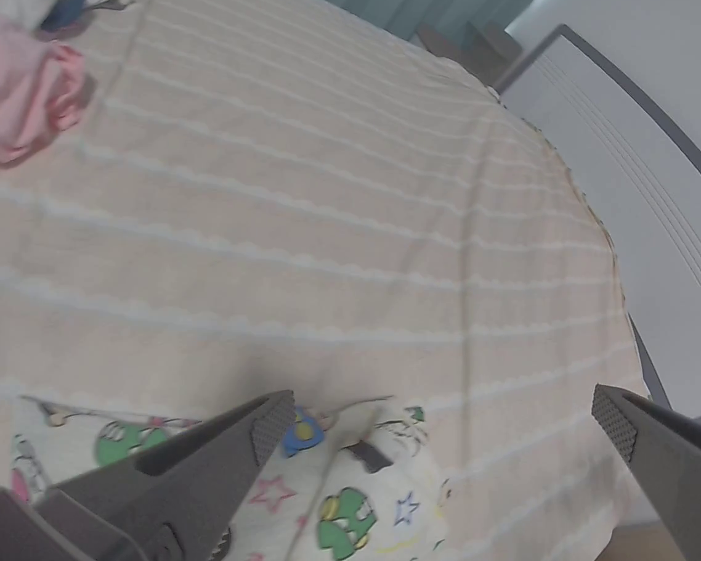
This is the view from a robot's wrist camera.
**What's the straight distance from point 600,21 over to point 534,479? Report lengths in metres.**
1.438 m

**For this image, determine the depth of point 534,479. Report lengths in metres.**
0.320 m

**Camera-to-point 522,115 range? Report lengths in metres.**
1.016 m

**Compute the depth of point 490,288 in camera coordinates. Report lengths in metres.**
0.459 m

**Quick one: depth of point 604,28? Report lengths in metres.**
0.683 m

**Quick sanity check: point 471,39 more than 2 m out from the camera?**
No

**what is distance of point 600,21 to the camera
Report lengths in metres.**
0.694 m

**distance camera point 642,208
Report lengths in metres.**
0.623 m

